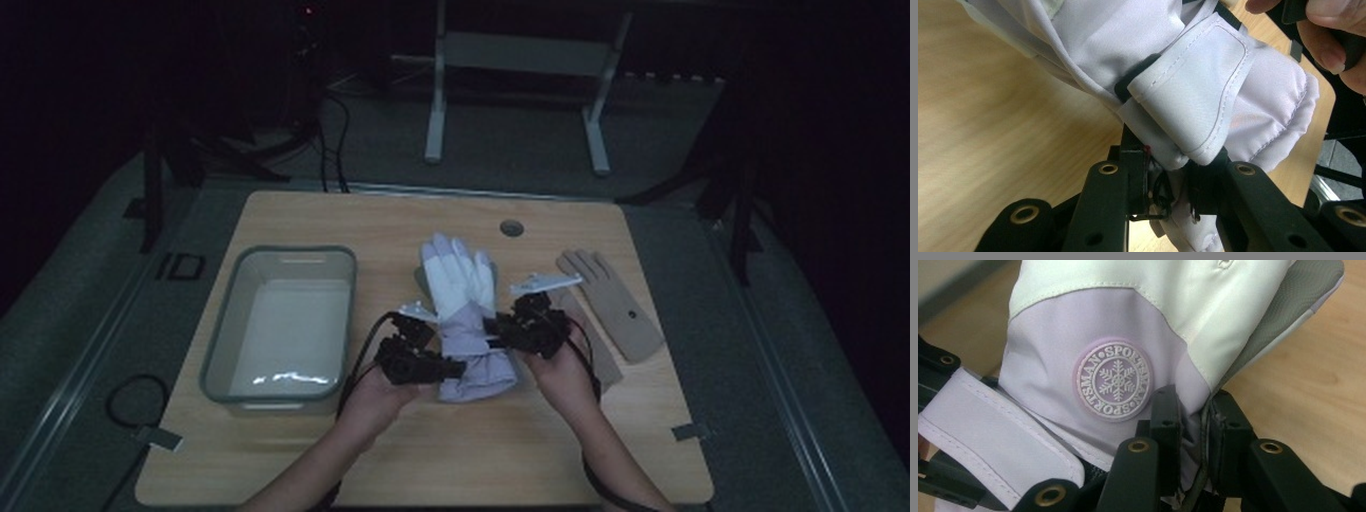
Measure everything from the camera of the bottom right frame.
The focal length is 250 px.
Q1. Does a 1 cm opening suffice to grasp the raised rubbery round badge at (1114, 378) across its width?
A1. no

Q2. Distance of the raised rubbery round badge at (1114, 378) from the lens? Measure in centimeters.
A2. 8.9 cm

